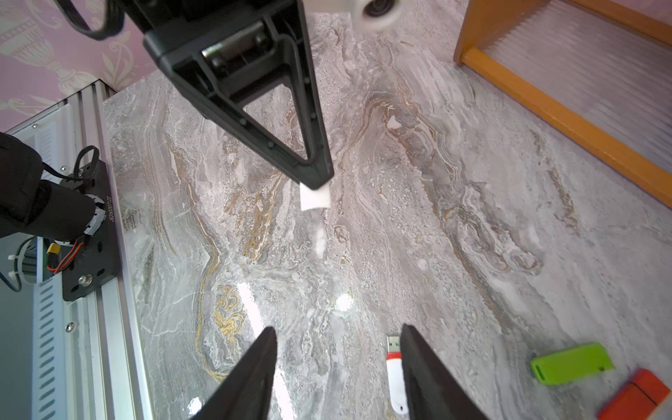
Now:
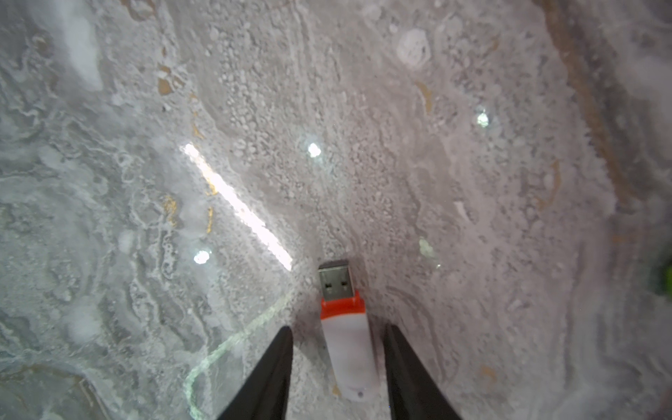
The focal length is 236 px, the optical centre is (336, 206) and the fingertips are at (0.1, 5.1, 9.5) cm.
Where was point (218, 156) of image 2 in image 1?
[355, 286]
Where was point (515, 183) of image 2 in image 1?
[461, 314]
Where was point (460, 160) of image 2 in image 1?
[440, 302]
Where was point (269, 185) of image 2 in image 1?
[371, 299]
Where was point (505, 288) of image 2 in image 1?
[465, 362]
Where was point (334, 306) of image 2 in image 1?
[392, 354]
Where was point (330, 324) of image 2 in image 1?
[390, 363]
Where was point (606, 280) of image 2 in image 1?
[508, 365]
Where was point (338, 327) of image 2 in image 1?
[393, 365]
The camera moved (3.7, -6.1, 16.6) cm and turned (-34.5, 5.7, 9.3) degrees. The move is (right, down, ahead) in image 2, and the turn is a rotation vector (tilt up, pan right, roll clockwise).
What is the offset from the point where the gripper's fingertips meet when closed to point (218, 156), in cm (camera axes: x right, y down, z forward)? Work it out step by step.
In image 1: (355, 286)
Lens distortion: small
With the camera's turn undone = (355, 286) rotated by (34.5, -5.7, -9.3) degrees = (331, 138)
Parallax in x = 331 - 218 = 113 px
Pixels from centre = 331 - 336 = -5 px
Depth = (focal length * move right - pixels from centre * move ahead) / parallax = (236 * 3.7 - (-5) * 16.6) / 113 = (873.2 - (-83)) / 113 = 956.2 / 113 = 8.5 cm
Right of the camera = (x - centre x) * depth / focal length = (218 - 336) * 8.5 / 236 = -4.2 cm
Down from the camera = (y - centre y) * depth / focal length = (156 - 206) * 8.5 / 236 = -1.8 cm
From the fingertips = (right, down, depth) - fingertips = (-4.2, -1.8, 8.5) - (0.1, 5.1, 9.5) = (-4.3, -6.9, -1.0) cm
Between the fingers? no
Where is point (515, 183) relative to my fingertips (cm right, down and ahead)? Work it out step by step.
In image 1: (461, 314)
Lens distortion: small
With the camera's turn undone = (461, 314) rotated by (34.5, -5.7, -9.3) degrees = (429, 146)
Parallax in x = 429 - 515 = -86 px
Pixels from centre = 429 - 336 = 93 px
Depth = (focal length * move right - pixels from centre * move ahead) / parallax = (236 * 3.7 - 93 * 16.6) / (-86) = (873.2 - 1543.8) / (-86) = -670.6 / (-86) = 7.8 cm
Right of the camera = (x - centre x) * depth / focal length = (515 - 336) * 7.8 / 236 = 5.9 cm
Down from the camera = (y - centre y) * depth / focal length = (183 - 206) * 7.8 / 236 = -0.8 cm
From the fingertips = (right, down, depth) - fingertips = (5.9, -0.8, 7.8) - (0.1, 5.1, 9.5) = (5.8, -5.9, -1.7) cm
Between the fingers? no
